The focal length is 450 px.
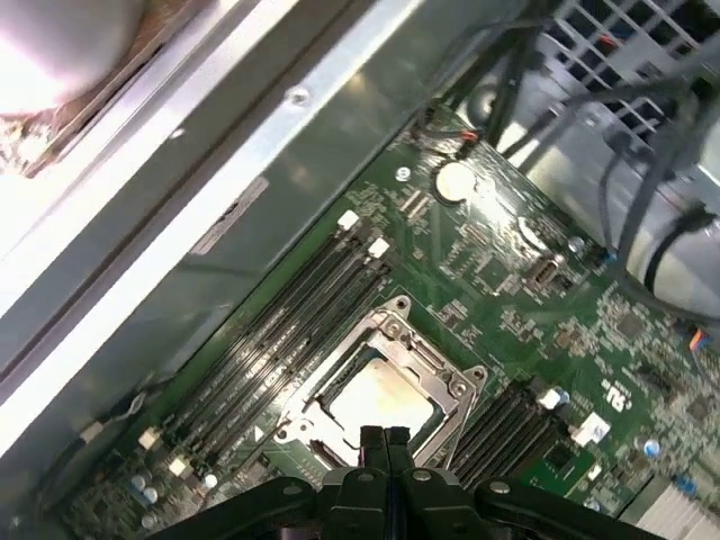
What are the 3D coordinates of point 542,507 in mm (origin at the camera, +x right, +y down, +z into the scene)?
(42, 52, 100)

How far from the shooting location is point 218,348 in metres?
0.24

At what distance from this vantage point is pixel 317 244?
238 mm

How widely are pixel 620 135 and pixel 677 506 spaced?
0.20 metres

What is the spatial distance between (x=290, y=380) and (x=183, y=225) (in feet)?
0.53

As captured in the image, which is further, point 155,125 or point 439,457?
point 155,125

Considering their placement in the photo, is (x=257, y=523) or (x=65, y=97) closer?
(x=257, y=523)

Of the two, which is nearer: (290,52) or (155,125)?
(290,52)

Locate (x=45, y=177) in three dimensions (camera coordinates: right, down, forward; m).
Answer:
(-0.186, -0.058, 0.263)

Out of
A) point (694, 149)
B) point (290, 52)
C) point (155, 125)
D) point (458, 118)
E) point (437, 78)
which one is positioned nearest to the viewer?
point (290, 52)

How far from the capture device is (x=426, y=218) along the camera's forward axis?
24.0cm

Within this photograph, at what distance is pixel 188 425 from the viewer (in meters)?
0.23

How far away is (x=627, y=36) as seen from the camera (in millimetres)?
203

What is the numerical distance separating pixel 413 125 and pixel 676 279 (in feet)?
0.57

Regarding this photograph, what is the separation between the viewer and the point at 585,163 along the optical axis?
0.26m

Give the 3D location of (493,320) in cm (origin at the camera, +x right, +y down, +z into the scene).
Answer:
(7.3, 2.4, 23.9)

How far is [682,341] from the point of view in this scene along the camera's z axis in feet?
0.79

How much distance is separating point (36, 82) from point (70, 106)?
0.02 metres

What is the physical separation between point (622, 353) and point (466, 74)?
178 millimetres

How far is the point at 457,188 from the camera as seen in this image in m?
0.23

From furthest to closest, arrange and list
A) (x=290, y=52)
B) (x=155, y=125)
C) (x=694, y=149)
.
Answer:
(x=155, y=125)
(x=694, y=149)
(x=290, y=52)

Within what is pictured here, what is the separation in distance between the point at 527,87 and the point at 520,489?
230mm

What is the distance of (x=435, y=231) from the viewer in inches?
9.43
